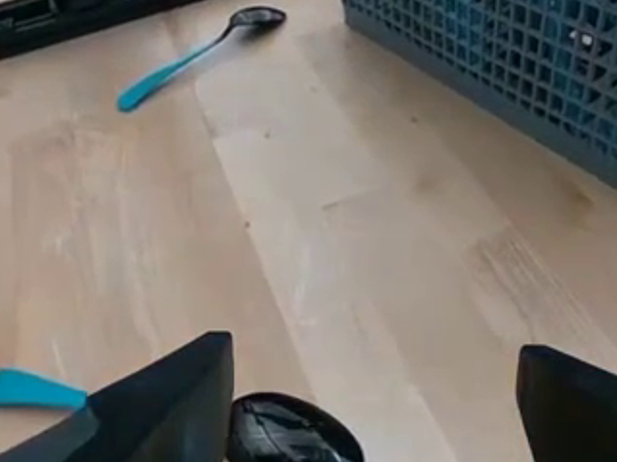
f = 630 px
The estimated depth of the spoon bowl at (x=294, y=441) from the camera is 26.7 cm.
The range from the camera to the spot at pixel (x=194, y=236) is 37.9 cm.
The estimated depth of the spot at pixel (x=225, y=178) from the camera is 41.1 cm.
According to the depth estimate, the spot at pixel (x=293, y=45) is 51.2 cm from the camera.
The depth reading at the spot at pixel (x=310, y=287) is 34.0 cm.
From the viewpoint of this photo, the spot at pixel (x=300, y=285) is 34.2 cm away.
